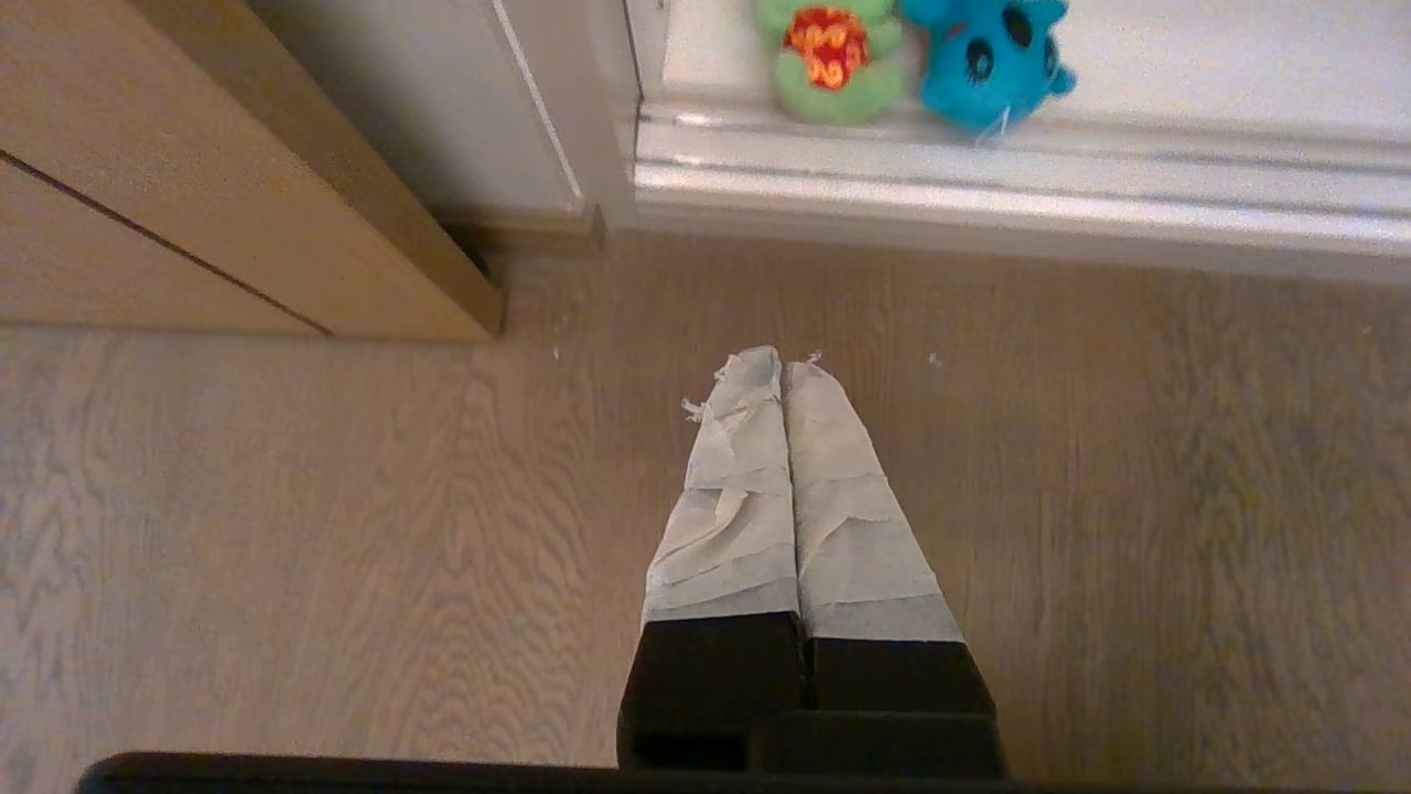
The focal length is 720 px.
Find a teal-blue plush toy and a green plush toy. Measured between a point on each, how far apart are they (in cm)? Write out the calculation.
Teal-blue plush toy: pixel (997, 73), depth: about 55.4 cm
Green plush toy: pixel (840, 34), depth: about 57.5 cm
Offset in the image plane: about 12.5 cm
Depth offset = 57.5 - 55.4 = 2.1 cm
Distance = sqrt(offset in the image plane^2 + depth offset^2) = sqrt(12.5^2 + 2.1^2) = 12.7 cm
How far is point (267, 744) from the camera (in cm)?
62.6
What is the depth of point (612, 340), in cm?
68.8
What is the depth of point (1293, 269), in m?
0.68
